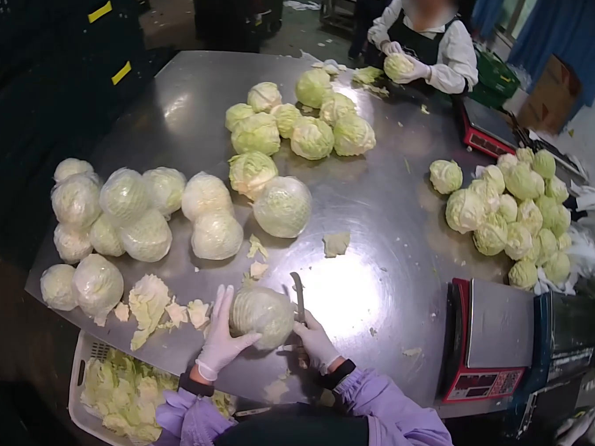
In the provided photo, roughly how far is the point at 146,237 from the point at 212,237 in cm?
15.0

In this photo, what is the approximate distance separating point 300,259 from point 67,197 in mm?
573

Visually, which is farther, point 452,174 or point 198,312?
point 452,174

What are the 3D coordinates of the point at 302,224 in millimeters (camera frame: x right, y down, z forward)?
(11, 3, 606)

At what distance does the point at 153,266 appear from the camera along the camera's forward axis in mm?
618

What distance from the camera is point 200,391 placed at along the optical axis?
362mm

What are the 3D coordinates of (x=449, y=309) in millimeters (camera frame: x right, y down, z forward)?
(416, 227, 620)

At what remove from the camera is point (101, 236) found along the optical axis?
1.691ft

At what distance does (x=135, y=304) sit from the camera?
1.742ft

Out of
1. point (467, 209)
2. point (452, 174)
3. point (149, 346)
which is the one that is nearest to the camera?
point (149, 346)

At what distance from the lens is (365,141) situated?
0.745m

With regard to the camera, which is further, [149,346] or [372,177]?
[372,177]

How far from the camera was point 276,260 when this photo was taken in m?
0.643

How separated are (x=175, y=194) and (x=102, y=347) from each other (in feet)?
2.418

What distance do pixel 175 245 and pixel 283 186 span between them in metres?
0.317

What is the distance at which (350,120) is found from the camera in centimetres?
73.7

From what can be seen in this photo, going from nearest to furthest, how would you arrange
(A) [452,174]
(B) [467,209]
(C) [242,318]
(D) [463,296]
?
(C) [242,318]
(D) [463,296]
(B) [467,209]
(A) [452,174]

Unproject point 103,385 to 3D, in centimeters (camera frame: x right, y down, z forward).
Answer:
(-67.4, 58.7, 64.7)

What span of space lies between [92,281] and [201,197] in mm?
325

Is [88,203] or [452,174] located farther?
[452,174]

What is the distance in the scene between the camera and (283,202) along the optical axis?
568mm

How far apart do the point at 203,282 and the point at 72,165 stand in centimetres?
55.0

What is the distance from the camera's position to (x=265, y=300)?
0.465 metres
